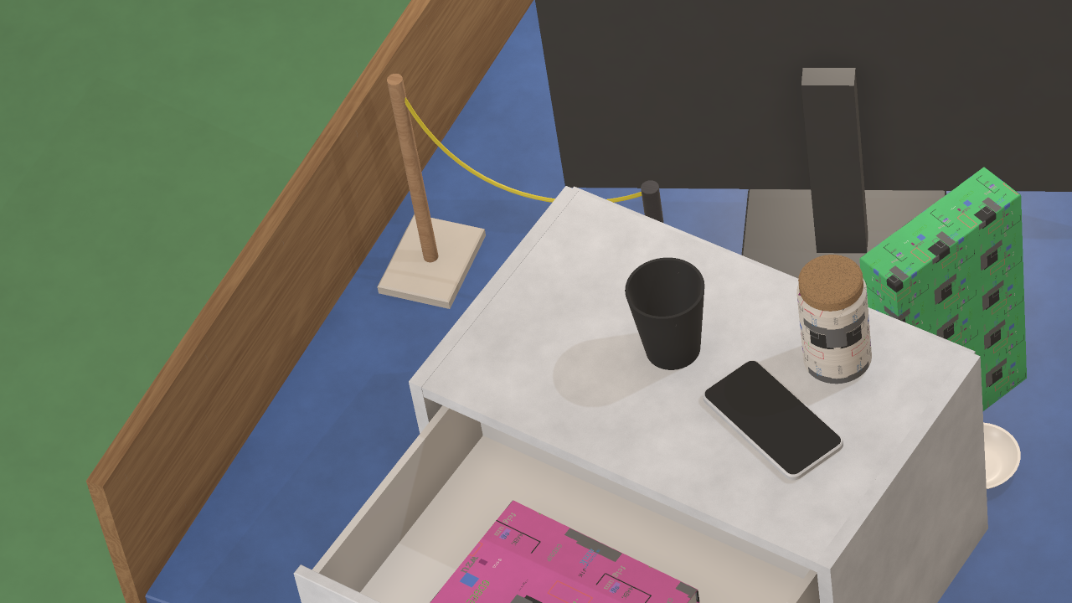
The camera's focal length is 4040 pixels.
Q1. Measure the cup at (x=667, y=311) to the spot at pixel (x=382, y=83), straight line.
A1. roughly 2 ft

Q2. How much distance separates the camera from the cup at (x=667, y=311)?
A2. roughly 13 ft

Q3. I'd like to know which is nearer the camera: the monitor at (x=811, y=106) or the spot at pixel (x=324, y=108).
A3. the monitor at (x=811, y=106)

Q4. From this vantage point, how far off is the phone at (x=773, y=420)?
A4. roughly 13 ft

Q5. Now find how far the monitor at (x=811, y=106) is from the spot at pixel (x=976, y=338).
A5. roughly 1 ft

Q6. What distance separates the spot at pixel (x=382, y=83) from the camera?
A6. roughly 14 ft

